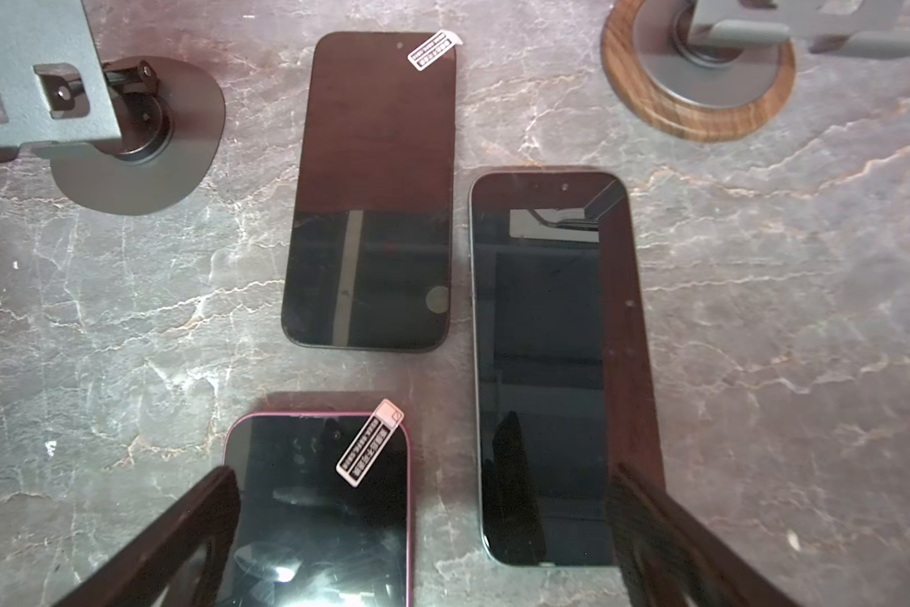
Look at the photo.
What's the real length of the dark phone at (368,256), longest dimension? Give it in cm. Format: JSON

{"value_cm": 14.6}

Compute the norm of the vector from the purple-edged phone at (319,561) to the dark phone at (368,256). Give it in cm. Format: JSON

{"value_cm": 10.8}

How far should the jaws open to grab the dark phone at (368,256)? Give it in cm. Format: JSON

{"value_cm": 7.0}

Range to the dark phone at (368,256)? Give it in cm. Format: JSON

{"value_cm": 16.7}

